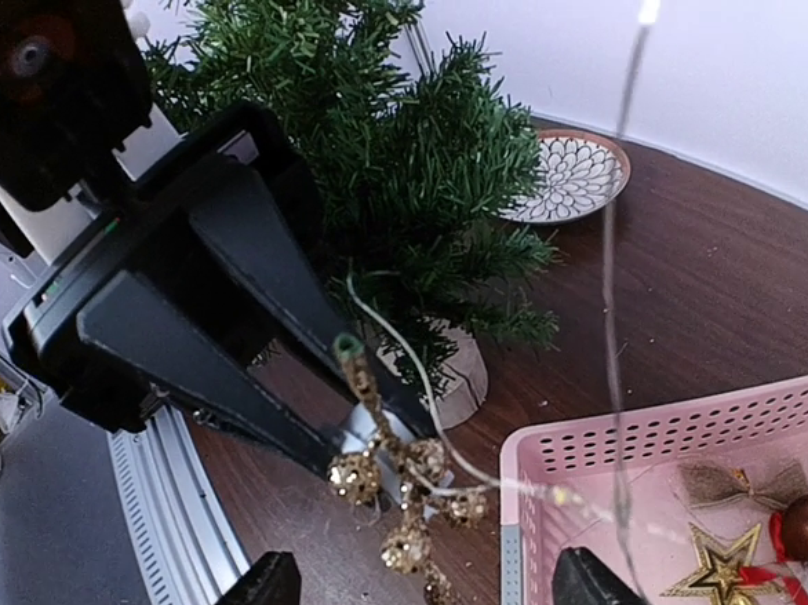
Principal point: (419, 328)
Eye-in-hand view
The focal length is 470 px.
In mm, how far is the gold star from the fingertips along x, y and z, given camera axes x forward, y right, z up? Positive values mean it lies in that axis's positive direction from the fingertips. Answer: 156, 207, -122
